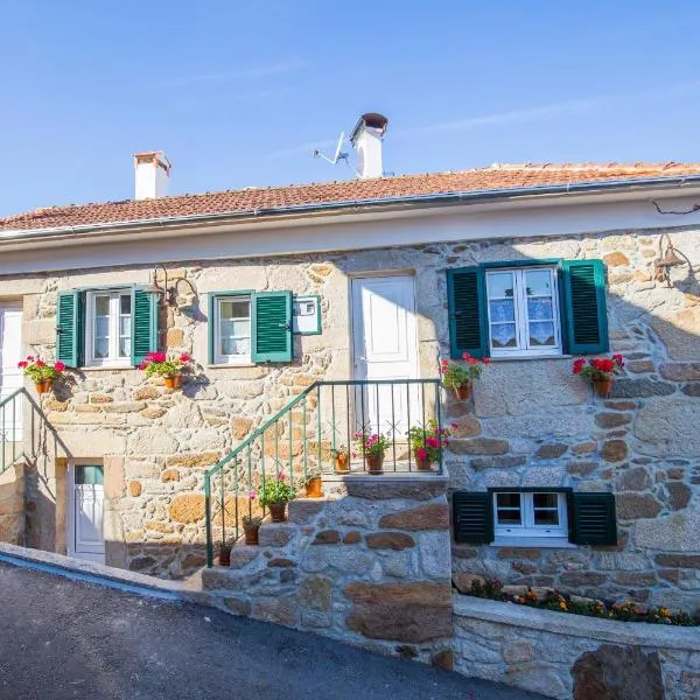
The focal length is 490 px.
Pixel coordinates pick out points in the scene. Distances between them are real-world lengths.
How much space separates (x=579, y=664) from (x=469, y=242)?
410 centimetres

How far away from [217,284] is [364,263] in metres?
1.79

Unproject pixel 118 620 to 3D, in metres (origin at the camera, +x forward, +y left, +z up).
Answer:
(3.92, 1.86, -2.16)

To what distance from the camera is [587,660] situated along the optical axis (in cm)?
406

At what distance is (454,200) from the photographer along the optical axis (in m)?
5.18

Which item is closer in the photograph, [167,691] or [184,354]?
[167,691]

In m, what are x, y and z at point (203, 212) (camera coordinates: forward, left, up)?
(5.74, 1.72, 1.61)

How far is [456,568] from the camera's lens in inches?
201

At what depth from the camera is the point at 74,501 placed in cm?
605

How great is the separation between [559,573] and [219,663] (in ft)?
11.0

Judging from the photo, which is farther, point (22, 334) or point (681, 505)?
point (22, 334)

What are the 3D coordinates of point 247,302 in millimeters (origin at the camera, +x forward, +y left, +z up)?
(5949, 1242, 575)

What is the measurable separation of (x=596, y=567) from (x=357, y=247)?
4190 millimetres

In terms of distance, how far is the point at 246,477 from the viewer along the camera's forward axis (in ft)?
18.2

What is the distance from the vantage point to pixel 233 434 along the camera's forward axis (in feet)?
18.5

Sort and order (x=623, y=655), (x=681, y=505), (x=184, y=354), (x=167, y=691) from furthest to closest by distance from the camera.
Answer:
(x=184, y=354), (x=681, y=505), (x=623, y=655), (x=167, y=691)

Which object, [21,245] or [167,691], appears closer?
[167,691]

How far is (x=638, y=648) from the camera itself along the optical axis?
4066mm

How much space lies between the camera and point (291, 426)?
5133 millimetres

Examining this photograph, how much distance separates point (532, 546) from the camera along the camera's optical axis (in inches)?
197

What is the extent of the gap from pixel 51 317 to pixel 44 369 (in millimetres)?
701

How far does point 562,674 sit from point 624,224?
436 cm

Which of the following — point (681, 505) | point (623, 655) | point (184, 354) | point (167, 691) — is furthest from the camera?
point (184, 354)
